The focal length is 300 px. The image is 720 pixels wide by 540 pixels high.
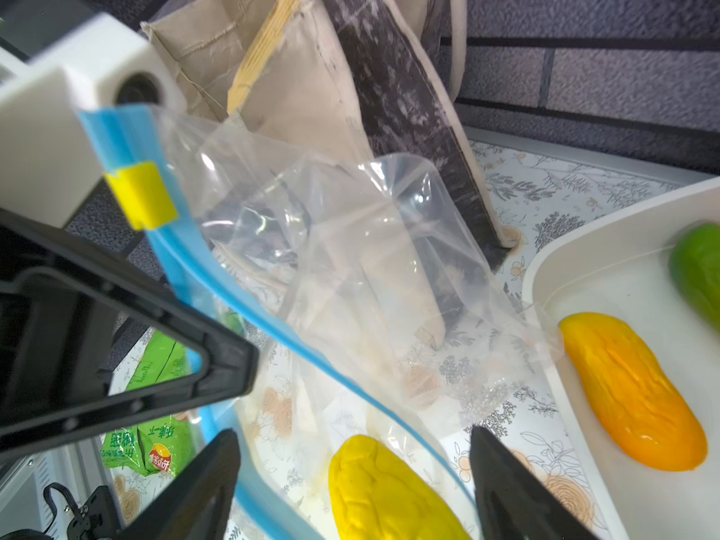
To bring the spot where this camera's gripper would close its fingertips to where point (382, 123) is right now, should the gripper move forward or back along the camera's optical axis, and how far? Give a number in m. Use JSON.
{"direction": "forward", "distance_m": 0.169}

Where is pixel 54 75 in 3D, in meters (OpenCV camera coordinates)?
(-0.095, -0.056, 0.091)

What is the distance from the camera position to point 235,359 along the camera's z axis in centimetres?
9.2

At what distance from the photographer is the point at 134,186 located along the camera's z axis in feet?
0.267

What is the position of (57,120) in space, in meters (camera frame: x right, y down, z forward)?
(-0.099, -0.046, 0.095)

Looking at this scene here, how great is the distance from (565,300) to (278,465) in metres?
0.366

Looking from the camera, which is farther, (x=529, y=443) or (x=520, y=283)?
(x=520, y=283)

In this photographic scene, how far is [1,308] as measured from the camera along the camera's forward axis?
0.074 m

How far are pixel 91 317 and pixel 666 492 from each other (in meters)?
0.385

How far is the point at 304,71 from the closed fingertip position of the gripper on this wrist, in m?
0.183

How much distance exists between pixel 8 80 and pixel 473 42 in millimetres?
466

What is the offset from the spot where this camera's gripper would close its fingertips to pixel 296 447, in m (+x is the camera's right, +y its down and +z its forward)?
(-0.074, 0.148, 0.266)

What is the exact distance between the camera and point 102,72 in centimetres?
9.4

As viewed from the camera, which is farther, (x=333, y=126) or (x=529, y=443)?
(x=529, y=443)

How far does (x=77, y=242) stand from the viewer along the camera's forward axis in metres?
0.085

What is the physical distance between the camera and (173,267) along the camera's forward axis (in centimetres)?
9.2

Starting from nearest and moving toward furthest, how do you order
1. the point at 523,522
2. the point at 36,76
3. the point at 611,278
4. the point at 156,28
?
the point at 523,522, the point at 36,76, the point at 156,28, the point at 611,278

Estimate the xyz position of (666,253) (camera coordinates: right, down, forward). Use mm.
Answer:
(300, -15, 308)

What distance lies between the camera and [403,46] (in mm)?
224

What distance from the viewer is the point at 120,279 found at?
87mm

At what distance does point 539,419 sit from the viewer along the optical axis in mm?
293

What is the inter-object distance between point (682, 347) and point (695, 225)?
10.8 centimetres

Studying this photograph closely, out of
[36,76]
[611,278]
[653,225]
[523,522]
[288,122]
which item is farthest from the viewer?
[611,278]

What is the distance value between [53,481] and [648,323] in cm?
83.5

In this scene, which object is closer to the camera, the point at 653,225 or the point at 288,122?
the point at 288,122

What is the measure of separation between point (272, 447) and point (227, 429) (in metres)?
0.332

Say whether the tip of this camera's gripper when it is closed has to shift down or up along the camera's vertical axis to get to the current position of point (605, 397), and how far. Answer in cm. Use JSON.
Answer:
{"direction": "down", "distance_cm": 4.4}
